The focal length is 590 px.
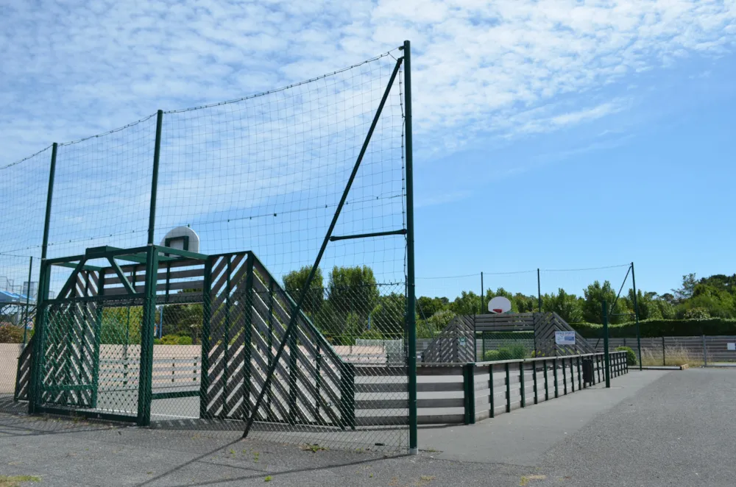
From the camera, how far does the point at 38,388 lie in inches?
419

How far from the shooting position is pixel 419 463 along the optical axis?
6387mm

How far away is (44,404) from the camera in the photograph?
10789 mm

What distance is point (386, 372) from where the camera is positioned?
856 centimetres

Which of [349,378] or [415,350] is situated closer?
[415,350]

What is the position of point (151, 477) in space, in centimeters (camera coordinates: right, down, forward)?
(-211, 228, 578)

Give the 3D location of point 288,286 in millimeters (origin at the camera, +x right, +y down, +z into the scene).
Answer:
(-1508, 820, 11297)

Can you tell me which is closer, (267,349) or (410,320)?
(410,320)

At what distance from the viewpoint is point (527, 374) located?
13555 mm

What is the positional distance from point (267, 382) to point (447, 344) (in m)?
19.1

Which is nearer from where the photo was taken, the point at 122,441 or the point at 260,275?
the point at 122,441

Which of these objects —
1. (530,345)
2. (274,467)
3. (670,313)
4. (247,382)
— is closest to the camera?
(274,467)

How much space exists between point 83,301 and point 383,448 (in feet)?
20.4

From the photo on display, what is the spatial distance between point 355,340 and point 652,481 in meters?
5.37

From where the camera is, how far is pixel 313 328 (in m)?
8.80

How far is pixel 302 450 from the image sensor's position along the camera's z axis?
7.12 metres

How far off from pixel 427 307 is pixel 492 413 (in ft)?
179

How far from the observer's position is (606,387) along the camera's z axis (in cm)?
1678

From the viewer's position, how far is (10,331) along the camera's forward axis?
17.7 m

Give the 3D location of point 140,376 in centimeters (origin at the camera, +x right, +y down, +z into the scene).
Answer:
(-355, 208, 927)

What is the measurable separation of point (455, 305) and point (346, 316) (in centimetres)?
5361

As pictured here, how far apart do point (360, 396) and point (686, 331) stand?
39.3m

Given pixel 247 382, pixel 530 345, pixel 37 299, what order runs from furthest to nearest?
1. pixel 530 345
2. pixel 37 299
3. pixel 247 382
